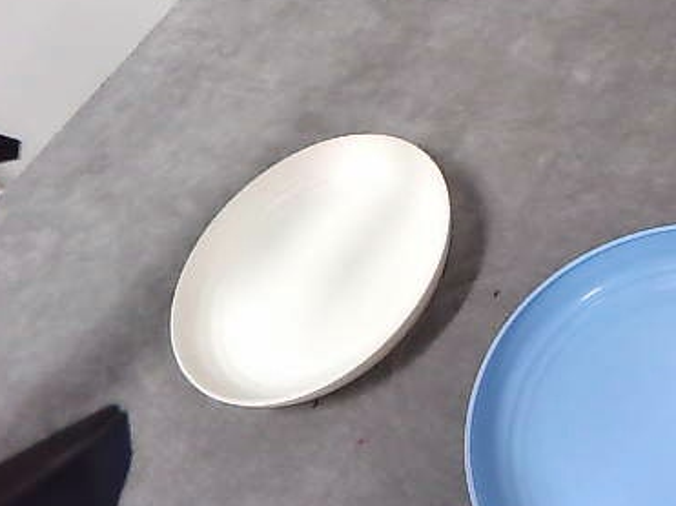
Operator: Please report the distance between the lens and the point at (483, 446).
Robot: Close to 38.4 centimetres.
Operator: How far from the camera would you say the point at (379, 392) is?
Robot: 45.6 centimetres or so.
Operator: Which is the closer of the two, the point at (246, 86) or the point at (669, 404)?
Robot: Closer: the point at (669, 404)
Operator: Which is farther from the spot the photo was taken from, the point at (70, 445) or the point at (449, 374)?
Robot: The point at (449, 374) is the farther one.
